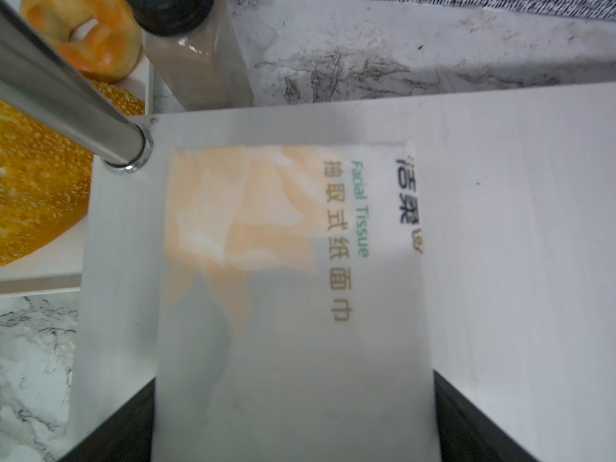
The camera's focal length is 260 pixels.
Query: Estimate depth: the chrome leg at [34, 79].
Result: The depth is 8.8 cm.
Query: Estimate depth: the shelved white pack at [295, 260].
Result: The depth is 7.3 cm.
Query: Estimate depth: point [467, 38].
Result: The depth is 23.9 cm.
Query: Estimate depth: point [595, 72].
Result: The depth is 23.3 cm.
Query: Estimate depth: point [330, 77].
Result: The depth is 23.1 cm.
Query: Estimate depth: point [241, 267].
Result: The depth is 7.2 cm.
